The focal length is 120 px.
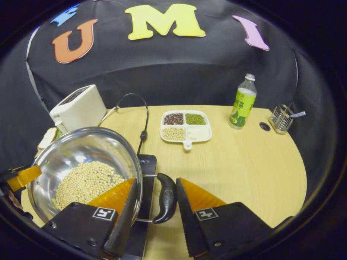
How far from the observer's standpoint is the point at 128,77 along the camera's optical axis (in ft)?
1.634

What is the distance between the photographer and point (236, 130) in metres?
0.384

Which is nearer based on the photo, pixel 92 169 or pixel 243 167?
pixel 92 169

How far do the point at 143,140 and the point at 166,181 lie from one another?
234 millimetres

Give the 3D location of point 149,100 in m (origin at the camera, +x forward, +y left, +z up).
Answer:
(0.603, 0.124, 0.177)

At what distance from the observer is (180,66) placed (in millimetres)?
485

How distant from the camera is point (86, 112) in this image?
31.4cm

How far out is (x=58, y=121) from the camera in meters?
0.229

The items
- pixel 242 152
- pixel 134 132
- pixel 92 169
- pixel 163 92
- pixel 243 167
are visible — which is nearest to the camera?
pixel 92 169

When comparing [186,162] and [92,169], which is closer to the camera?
[92,169]

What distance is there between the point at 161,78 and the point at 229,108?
13.86 inches

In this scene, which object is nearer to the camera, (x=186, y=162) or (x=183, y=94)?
(x=186, y=162)

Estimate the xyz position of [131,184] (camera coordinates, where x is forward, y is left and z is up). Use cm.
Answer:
(11.7, 4.5, -7.0)

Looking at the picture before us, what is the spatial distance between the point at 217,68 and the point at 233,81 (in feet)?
0.403

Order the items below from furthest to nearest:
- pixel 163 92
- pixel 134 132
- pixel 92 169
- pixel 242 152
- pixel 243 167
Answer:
pixel 163 92 → pixel 134 132 → pixel 242 152 → pixel 243 167 → pixel 92 169

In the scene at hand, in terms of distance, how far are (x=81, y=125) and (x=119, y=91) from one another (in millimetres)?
327

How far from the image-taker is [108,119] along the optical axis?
43.6 cm

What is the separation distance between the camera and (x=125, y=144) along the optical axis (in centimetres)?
17.1

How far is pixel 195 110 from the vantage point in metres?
0.475

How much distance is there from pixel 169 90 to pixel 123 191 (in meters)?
0.558

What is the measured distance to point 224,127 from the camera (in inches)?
15.63

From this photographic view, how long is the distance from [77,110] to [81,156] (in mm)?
174

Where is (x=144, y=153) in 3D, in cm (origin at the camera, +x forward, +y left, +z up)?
(31.4, 7.7, -7.4)
